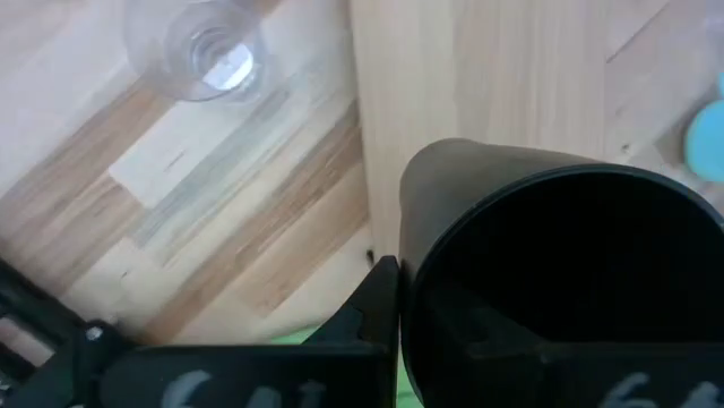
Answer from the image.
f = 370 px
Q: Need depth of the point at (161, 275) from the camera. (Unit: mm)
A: Roughly 304 millimetres from the viewpoint.
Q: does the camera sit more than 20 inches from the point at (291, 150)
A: No.
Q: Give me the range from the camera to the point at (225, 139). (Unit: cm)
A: 29.3 centimetres.
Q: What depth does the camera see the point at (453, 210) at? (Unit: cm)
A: It's 8.8 centimetres away.
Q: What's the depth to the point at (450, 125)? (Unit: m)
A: It's about 0.272 metres away.
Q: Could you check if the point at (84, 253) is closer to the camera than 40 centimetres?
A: Yes.
